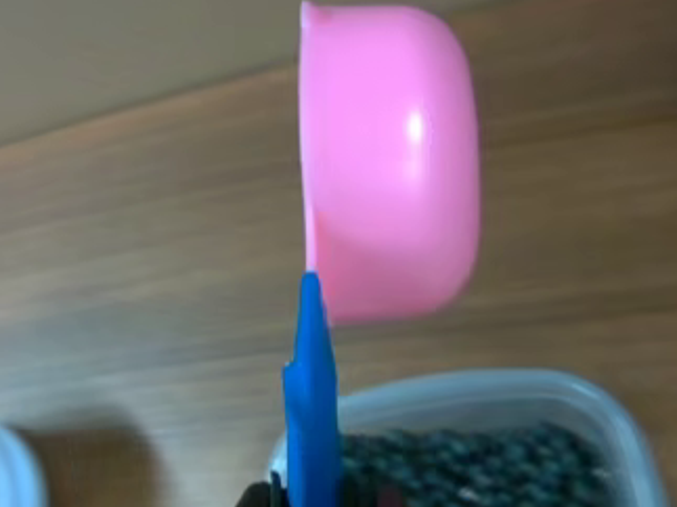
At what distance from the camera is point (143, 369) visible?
0.437 metres

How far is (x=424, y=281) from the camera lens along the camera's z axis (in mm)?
129

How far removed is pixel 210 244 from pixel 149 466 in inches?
5.93

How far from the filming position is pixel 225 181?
0.489 meters

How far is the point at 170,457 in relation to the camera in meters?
0.403

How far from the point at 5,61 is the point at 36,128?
0.254ft

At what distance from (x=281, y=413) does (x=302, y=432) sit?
321 mm

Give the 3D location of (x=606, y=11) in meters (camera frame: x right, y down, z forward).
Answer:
(0.176, -0.159, 0.451)

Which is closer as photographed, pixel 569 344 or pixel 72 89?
pixel 569 344

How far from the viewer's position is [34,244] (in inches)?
20.51

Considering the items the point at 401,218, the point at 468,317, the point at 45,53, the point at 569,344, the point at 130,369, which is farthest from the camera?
the point at 45,53

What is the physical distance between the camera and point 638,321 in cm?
35.6

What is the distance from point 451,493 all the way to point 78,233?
13.48 inches

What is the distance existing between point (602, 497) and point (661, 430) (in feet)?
0.189

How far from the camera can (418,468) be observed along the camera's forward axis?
1.036 ft

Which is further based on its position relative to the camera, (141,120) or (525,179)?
(141,120)

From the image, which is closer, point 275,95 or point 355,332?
point 355,332

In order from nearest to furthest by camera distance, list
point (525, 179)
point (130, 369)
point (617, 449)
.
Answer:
point (617, 449), point (525, 179), point (130, 369)

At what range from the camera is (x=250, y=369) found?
0.413 metres

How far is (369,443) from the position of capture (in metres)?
0.322

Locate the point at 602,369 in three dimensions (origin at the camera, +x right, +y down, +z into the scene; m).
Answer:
(0.136, 0.060, 0.350)

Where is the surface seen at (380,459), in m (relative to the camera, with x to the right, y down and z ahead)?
(0.020, 0.097, 0.318)

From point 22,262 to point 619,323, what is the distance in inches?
16.61
